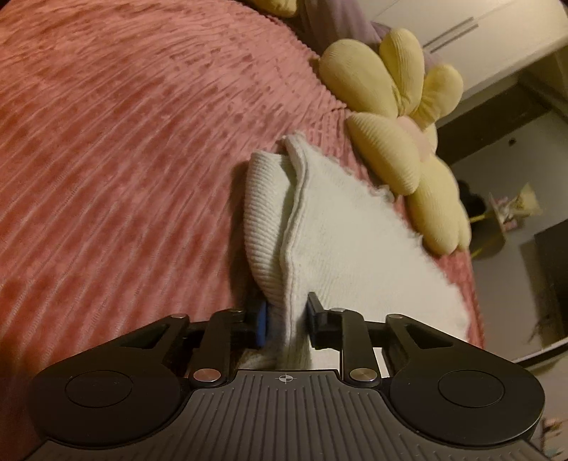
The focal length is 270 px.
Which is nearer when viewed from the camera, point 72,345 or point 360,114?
point 72,345

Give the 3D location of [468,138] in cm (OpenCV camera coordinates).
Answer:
(230.9, -121.6, 260.1)

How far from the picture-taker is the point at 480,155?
7.600 feet

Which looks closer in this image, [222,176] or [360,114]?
[222,176]

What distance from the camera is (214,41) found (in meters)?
0.24

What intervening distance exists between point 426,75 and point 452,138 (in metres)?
3.17

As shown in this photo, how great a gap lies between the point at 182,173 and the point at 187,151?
19 millimetres

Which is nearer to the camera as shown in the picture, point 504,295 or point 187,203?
point 187,203

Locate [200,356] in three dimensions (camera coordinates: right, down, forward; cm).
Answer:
(-2.4, 3.5, 6.9)

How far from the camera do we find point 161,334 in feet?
0.27

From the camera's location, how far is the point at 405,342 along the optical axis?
0.07m

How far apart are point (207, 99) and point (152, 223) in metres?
0.12

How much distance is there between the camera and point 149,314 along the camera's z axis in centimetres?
11.5

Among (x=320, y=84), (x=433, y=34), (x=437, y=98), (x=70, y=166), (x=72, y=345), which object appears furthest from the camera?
(x=433, y=34)

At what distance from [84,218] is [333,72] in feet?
1.40

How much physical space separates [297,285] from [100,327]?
0.10 m

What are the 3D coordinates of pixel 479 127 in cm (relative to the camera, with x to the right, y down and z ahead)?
(247.1, -135.3, 249.1)

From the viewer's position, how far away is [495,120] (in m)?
2.32

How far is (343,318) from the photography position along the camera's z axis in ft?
0.31

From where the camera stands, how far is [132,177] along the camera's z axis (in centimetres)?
13.7

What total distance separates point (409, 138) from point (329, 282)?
32.9 cm

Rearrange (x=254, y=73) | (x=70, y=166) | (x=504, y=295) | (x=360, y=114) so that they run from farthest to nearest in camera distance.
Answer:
(x=504, y=295)
(x=360, y=114)
(x=254, y=73)
(x=70, y=166)

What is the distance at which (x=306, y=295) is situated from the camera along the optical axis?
14.0cm
